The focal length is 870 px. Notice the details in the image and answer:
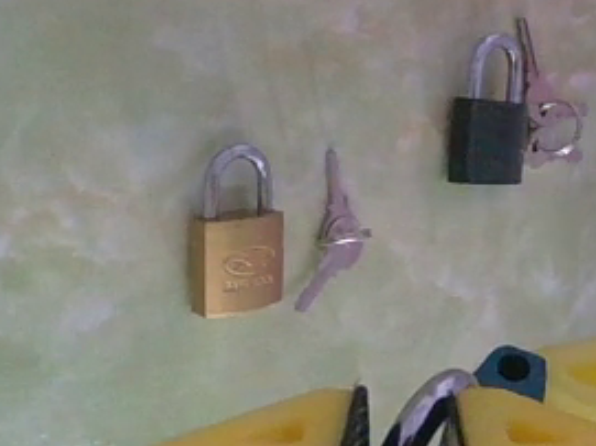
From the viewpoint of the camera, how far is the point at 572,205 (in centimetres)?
33.4

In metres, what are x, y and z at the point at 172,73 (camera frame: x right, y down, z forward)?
(-0.030, -0.037, 0.214)

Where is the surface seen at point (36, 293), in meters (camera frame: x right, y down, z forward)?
(-0.057, 0.015, 0.202)

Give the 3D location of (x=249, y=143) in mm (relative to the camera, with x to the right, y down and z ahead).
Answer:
(-12, -21, 232)

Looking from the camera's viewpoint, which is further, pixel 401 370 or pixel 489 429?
pixel 401 370

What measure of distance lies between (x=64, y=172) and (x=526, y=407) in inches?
5.57

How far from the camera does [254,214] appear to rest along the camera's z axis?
228mm

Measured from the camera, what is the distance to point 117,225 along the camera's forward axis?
21.2 centimetres

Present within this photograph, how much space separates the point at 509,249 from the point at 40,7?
188 mm

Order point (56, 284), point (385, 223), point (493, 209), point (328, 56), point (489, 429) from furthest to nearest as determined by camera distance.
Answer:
point (493, 209) > point (385, 223) > point (328, 56) > point (56, 284) > point (489, 429)

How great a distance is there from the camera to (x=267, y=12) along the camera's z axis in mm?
229

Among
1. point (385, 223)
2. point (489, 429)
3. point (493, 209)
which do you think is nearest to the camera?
point (489, 429)

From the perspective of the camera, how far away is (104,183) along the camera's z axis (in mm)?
208

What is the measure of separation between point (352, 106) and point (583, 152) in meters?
0.128

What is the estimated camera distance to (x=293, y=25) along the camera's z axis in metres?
0.235

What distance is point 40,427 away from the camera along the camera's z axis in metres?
0.209

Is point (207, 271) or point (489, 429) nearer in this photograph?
point (489, 429)

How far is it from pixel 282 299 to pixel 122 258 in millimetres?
52

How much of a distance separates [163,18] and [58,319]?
7.4cm

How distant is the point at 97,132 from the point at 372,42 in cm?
9.0

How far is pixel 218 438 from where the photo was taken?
8.1 cm

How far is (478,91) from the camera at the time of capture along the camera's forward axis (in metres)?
0.283

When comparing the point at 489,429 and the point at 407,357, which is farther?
the point at 407,357
